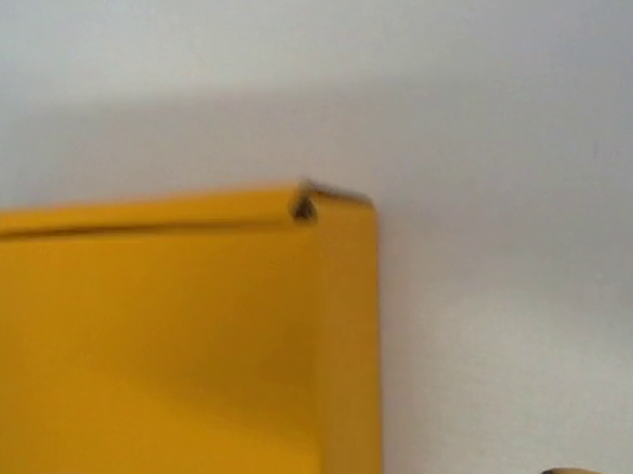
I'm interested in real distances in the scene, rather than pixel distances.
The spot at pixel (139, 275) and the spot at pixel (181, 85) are 7 centimetres apart.
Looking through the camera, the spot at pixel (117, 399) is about 12 centimetres away.
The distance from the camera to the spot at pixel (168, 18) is 17 centimetres.
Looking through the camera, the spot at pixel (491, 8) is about 14 centimetres away.
